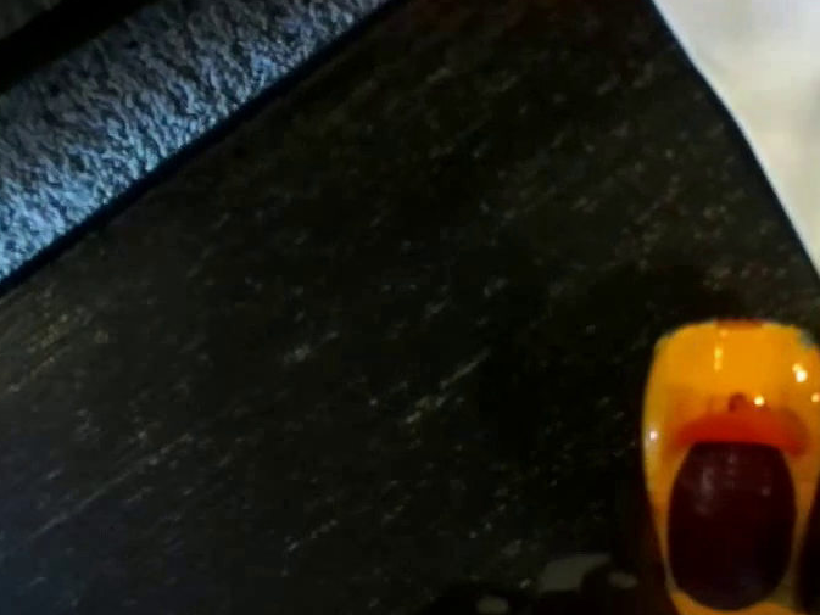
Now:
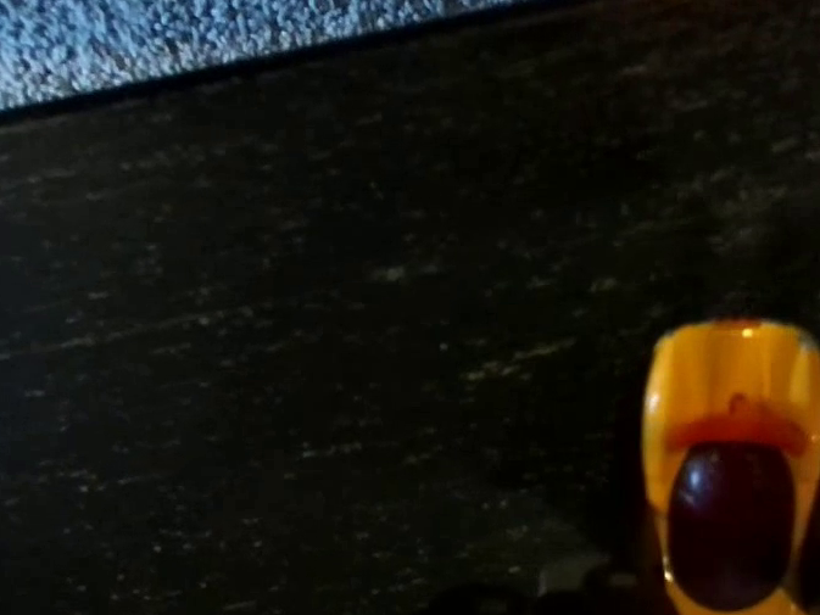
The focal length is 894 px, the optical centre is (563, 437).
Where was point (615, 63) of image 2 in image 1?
[418, 77]
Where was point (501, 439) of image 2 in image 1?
[460, 466]
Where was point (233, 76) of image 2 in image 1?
[87, 232]
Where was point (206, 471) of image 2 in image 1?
[211, 595]
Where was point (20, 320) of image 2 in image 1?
[0, 521]
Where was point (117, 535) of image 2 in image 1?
out of view
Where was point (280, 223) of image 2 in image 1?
[183, 347]
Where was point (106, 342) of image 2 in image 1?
[79, 512]
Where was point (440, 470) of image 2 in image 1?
[417, 516]
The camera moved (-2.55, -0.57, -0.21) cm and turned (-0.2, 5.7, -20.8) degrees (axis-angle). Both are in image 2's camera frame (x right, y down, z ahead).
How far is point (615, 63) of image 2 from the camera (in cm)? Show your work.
Match in image 1: (418, 77)
Lens distortion: small
Without the rotation = (418, 77) rotated by (0.2, -5.7, 20.8) degrees = (468, 24)
Parallax in x = 468 - 615 = -147 px
Pixels from centre = 468 - 563 = -95 px
Depth = (focal length × move right - pixels from centre × move ahead) / parallax = (894 × (-2.55) - (-95) × (-0.21)) / (-147) = (-2279.7 - 19.95) / (-147) = -2299.65 / (-147) = 15.6 cm
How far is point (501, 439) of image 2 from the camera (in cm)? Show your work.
Match in image 1: (460, 466)
Lens distortion: small
Without the rotation = (460, 466) rotated by (0.2, -5.7, 20.8) degrees = (367, 408)
Parallax in x = 367 - 501 = -134 px
Pixels from centre = 367 - 563 = -196 px
Depth = (focal length × move right - pixels from centre × move ahead) / parallax = (894 × (-2.55) - (-196) × (-0.21)) / (-134) = (-2279.7 - 41.16) / (-134) = -2320.86 / (-134) = 17.3 cm
